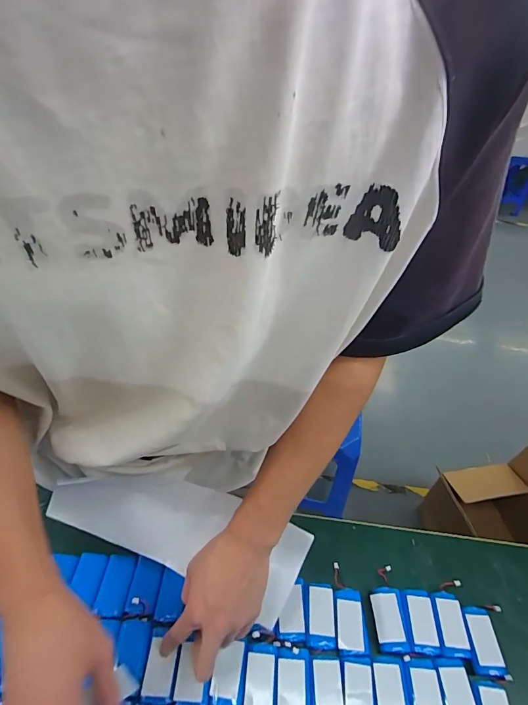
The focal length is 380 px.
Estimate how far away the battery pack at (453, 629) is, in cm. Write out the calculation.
Endpoints: (445, 592), (458, 658)
True size ~ 8.4 cm
Size in the image = sqrt((458 - 445)**2 + (658 - 592)**2) = 67 px
Distance = focal length * true size / size in the image = 380 * 8.4 / 67 = 47.6 cm
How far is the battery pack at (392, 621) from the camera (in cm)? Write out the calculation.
Endpoints: (383, 588), (396, 654)
True size ~ 8.4 cm
Size in the image = sqrt((396 - 383)**2 + (654 - 588)**2) = 67 px
Distance = focal length * true size / size in the image = 380 * 8.4 / 67 = 47.6 cm
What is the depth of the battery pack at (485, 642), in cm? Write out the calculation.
Endpoints: (472, 607), (492, 677)
True size ~ 8.9 cm
Size in the image = sqrt((492 - 472)**2 + (677 - 607)**2) = 73 px
Distance = focal length * true size / size in the image = 380 * 8.9 / 73 = 46.3 cm
